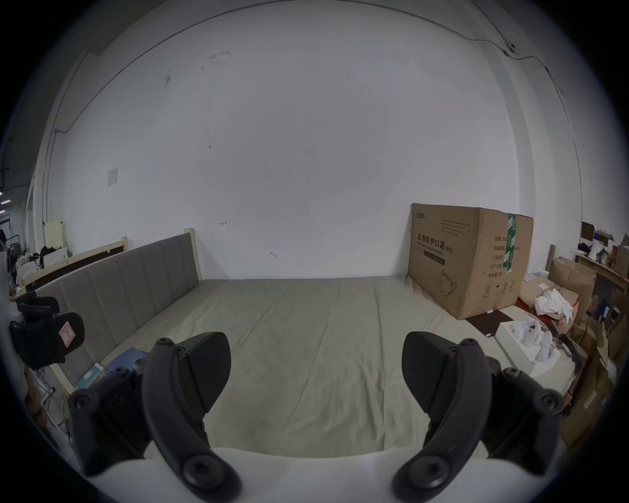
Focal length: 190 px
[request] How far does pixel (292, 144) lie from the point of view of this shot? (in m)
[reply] around 1.016 meters
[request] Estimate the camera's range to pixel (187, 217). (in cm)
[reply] around 112.7 centimeters
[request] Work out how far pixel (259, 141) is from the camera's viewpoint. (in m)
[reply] around 1.009 meters
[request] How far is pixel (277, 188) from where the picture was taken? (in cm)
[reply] around 108.6 centimeters
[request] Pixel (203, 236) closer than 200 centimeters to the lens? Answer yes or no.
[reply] yes
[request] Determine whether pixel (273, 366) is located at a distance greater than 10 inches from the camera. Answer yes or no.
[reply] yes
